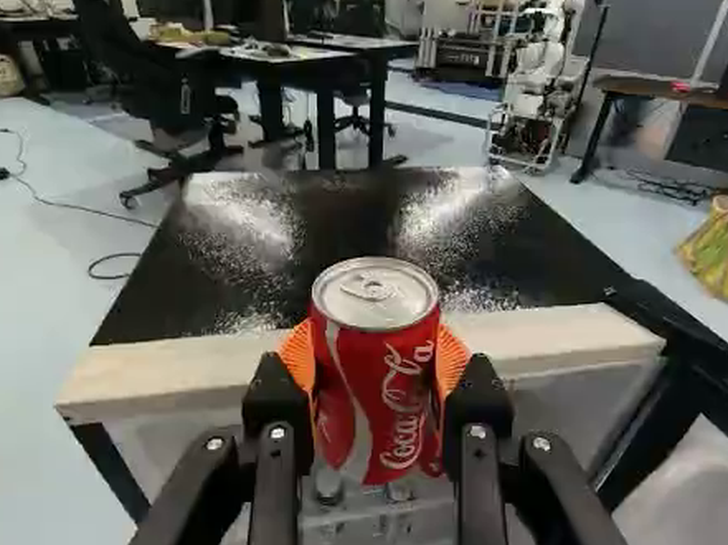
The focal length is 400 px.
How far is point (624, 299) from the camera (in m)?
0.331
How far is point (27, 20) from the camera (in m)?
3.638
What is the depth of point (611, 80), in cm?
270.3
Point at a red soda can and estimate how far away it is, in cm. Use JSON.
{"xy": [377, 311], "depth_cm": 16.7}
